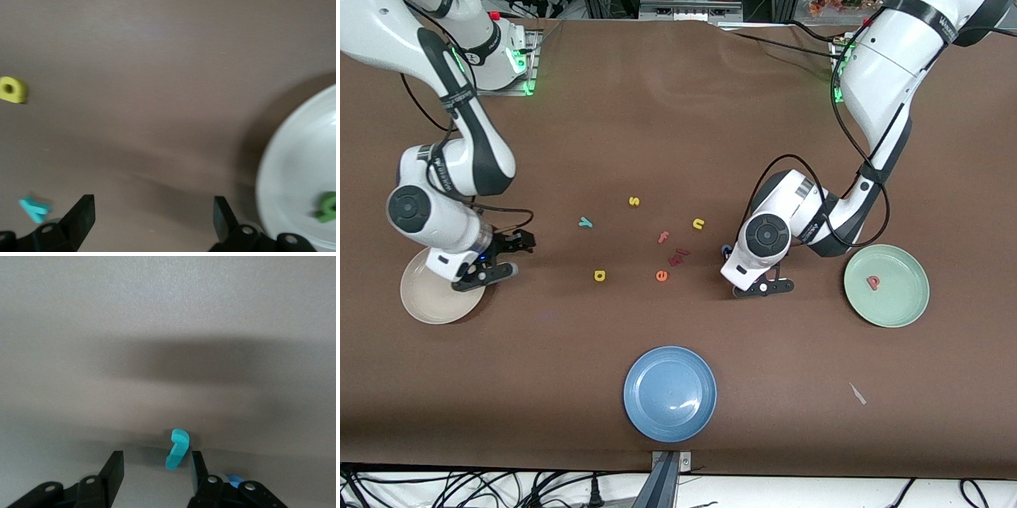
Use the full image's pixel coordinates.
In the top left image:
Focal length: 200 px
To point right at the beige plate located at (295, 178), I need to shift 0.13 meters right and 0.01 meters up.
The picture puts the beige plate located at (295, 178) at a depth of 0.20 meters.
